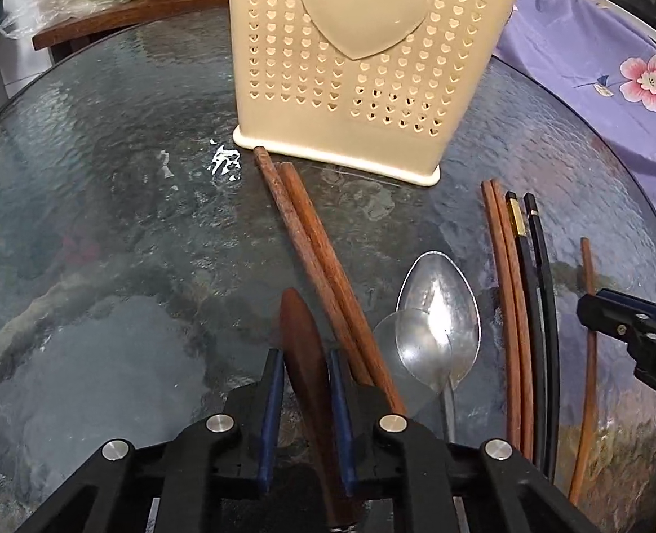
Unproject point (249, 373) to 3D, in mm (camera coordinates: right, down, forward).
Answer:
(-31, 42, 129)

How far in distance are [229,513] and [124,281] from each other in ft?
0.366

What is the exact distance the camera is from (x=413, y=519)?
0.049 metres

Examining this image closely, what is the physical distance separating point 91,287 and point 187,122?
141mm

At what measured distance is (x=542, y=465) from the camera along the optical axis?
11.4 cm

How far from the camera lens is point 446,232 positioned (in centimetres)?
18.8

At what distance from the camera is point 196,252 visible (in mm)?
157

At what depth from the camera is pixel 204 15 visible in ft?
1.316

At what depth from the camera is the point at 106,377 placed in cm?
11.6

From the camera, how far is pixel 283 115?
7.25 inches

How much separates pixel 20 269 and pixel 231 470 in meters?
0.170

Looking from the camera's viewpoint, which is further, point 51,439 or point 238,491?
point 51,439

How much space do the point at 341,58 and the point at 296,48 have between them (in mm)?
23

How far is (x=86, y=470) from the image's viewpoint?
0.172ft

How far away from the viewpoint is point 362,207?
7.44 inches

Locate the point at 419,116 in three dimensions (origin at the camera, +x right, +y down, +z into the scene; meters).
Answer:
(0.050, -0.081, 0.172)

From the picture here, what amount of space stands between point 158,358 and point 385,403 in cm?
9.2

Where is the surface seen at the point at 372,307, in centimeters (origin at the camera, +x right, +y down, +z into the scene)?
(2.0, 1.9, 15.4)

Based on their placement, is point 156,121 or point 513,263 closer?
point 513,263

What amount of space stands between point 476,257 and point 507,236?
0.026 m

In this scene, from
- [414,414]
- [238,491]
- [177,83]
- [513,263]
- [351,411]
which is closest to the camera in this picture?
[238,491]

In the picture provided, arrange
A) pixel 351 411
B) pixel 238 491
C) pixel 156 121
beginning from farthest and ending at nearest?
pixel 156 121, pixel 351 411, pixel 238 491

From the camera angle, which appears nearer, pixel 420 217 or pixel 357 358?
pixel 357 358
